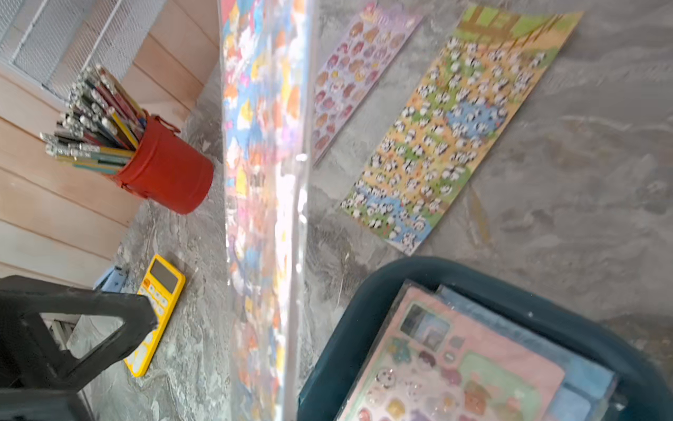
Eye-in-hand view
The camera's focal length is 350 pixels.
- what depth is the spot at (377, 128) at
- I'd estimate 388 millimeters.
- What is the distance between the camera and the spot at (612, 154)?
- Maybe 276 millimeters.
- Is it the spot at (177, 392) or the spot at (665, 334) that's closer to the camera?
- I'd say the spot at (665, 334).
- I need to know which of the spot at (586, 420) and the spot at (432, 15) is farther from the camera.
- The spot at (432, 15) is further away.
